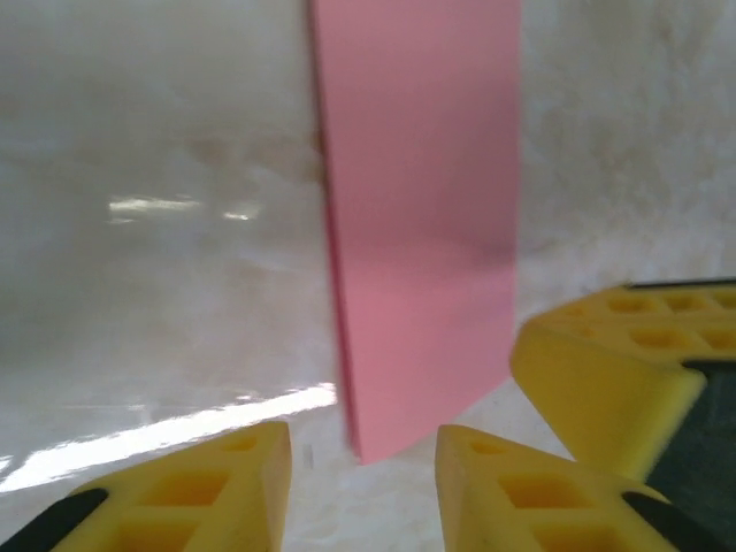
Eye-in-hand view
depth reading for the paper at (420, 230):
173 mm
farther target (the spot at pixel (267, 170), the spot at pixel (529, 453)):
the spot at pixel (267, 170)
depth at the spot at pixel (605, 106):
230 mm
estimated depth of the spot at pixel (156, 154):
118 mm
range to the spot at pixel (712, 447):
80 mm
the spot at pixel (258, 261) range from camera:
139 mm
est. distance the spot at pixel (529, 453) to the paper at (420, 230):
109 mm
